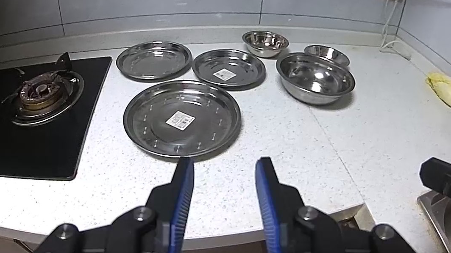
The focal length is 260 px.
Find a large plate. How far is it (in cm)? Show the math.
Location: (185, 117)
Edge pixels: (123, 122), (240, 115)
Span in pixels = sqrt((240 - 123)^2 + (122 - 115)^2) = 117 px
Actual span: about 20.1 cm
Depth = focal length * actual span / span in pixels = 260 * 20.1 / 117 = 44.7 cm
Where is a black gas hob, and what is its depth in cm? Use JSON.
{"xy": [22, 121], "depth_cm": 39.3}
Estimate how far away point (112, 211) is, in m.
0.292
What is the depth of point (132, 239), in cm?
6.4
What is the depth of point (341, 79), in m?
0.533
